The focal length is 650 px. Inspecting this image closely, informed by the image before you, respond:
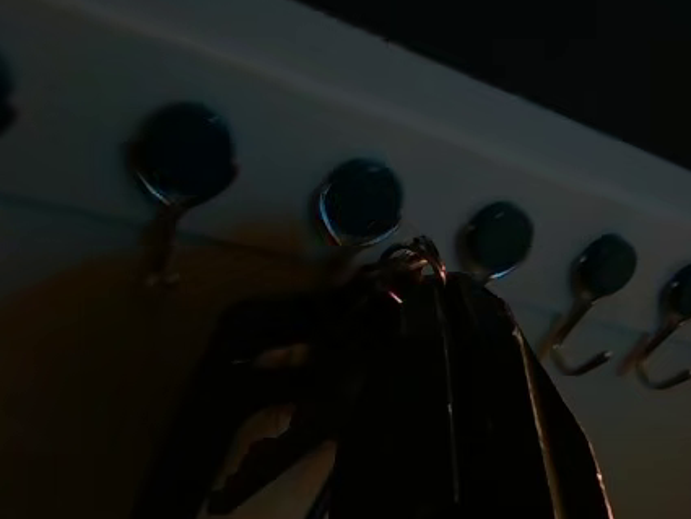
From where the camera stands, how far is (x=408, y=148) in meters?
0.157

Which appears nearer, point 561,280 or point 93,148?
point 93,148

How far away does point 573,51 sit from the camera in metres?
0.165

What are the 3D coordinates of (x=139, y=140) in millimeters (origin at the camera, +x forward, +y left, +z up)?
(132, 40, 24)

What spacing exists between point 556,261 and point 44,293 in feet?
0.430

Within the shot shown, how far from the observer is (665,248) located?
0.201 meters

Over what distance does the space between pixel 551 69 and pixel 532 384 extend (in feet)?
0.370

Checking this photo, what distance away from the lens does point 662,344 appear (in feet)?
0.710

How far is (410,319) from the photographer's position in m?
0.086

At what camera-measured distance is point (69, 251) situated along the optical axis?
0.444 feet

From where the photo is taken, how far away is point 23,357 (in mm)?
142

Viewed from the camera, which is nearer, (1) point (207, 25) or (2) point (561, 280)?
(1) point (207, 25)

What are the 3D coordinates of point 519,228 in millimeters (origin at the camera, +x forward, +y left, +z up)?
(175, -47, 8)

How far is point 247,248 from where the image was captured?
0.487ft

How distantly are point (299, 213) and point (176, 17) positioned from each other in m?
0.049

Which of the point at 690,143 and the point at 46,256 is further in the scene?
the point at 690,143

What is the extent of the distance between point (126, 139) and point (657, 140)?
0.146 m
